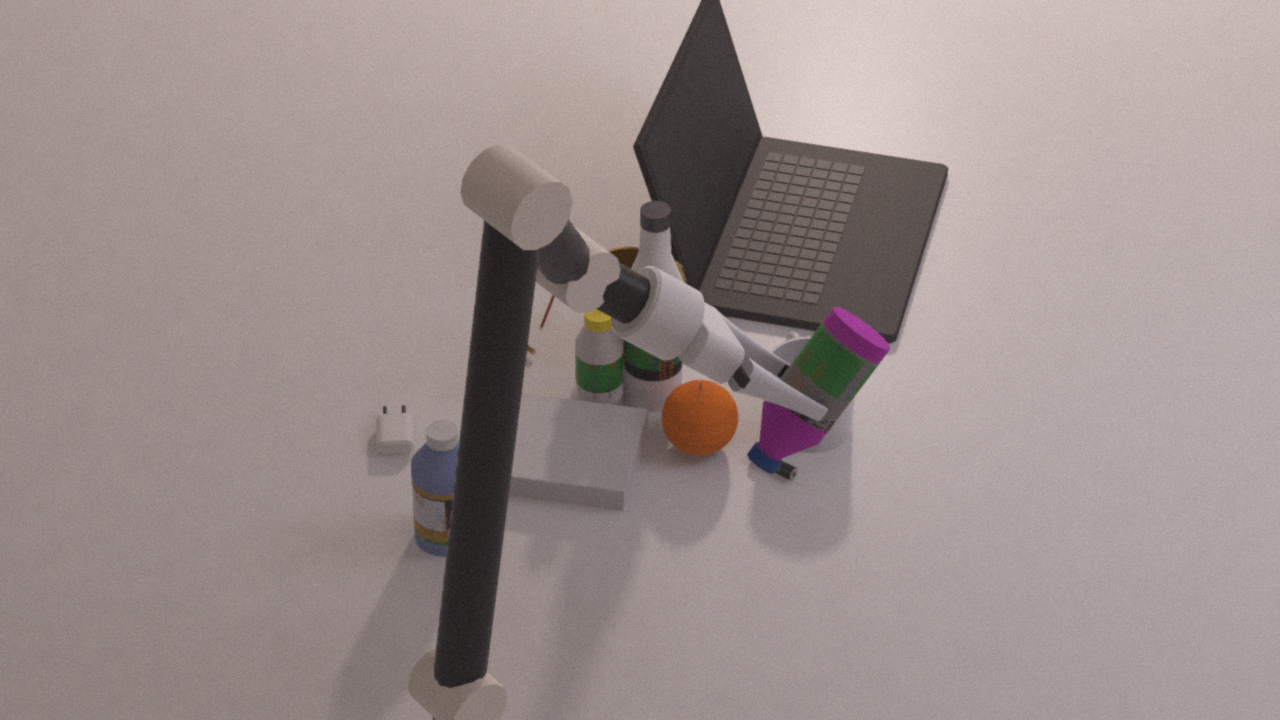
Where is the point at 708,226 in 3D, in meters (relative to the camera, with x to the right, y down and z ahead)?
(0.074, -0.144, 3.071)

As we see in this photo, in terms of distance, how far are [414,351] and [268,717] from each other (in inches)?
21.16

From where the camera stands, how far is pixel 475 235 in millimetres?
3125

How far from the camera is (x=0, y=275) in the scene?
3060mm

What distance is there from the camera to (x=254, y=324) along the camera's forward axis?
117.99 inches

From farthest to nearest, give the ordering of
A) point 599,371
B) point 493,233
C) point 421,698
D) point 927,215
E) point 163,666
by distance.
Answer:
point 927,215 > point 599,371 > point 163,666 > point 421,698 > point 493,233

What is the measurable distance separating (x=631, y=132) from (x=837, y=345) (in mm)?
856

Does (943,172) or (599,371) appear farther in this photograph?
(943,172)

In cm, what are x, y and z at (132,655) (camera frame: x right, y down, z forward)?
(-46.5, 27.1, 261.0)

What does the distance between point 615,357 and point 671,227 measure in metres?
0.197

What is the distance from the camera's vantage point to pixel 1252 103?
334.4cm

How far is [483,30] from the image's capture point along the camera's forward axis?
3.454 meters

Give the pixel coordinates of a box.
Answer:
(577, 451)

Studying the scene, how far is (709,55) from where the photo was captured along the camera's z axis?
3.118 metres

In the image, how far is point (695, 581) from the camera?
269.4 centimetres

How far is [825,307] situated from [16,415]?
84.4 cm

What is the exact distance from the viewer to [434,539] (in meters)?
2.706

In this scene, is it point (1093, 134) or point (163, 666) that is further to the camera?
point (1093, 134)
